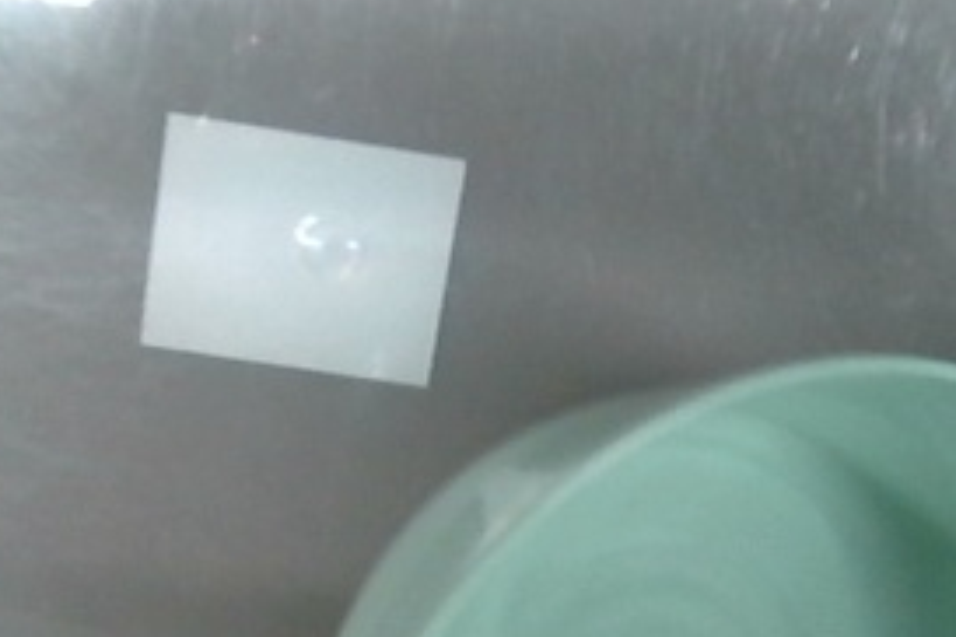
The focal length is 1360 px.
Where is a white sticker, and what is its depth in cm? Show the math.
Position in the image: (299, 253)
Edges: (157, 228), (448, 274)
Size in pixels = √((448 - 157)² + (274 - 228)²) = 295 px
Actual size ≈ 4.5 cm
Distance from the camera = focal length · actual size / size in pixels = 1360 · 4.5 / 295 = 20.7 cm
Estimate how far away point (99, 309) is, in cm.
21.0
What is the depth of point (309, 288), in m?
0.21
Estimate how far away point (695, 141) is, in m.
0.21
